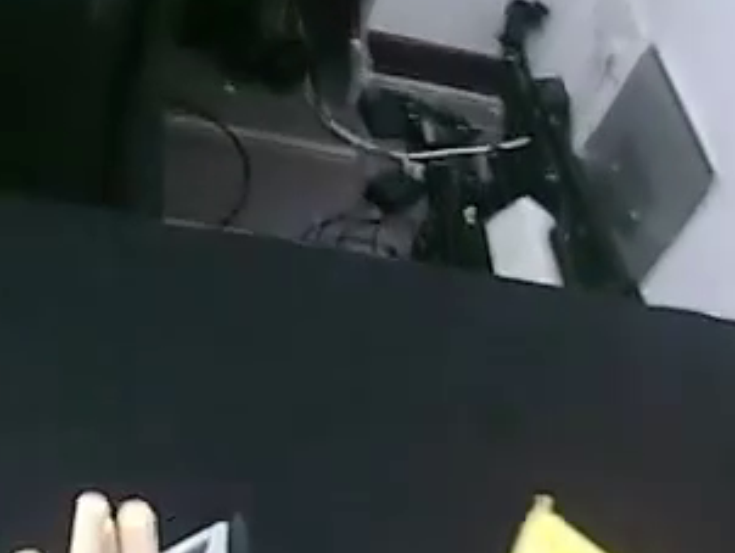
[INFO] the surface at <225, 149> observed depth: 1.97 meters.
[INFO] the surface at <595, 52> observed depth: 1.88 meters.
[INFO] the surface at <239, 81> observed depth: 2.13 meters.
[INFO] the surface at <612, 291> observed depth: 1.65 meters.
[INFO] the surface at <509, 442> observed depth: 0.48 meters.
[INFO] the surface at <259, 510> observed depth: 0.41 meters.
[INFO] the surface at <208, 86> range from camera: 2.09 meters.
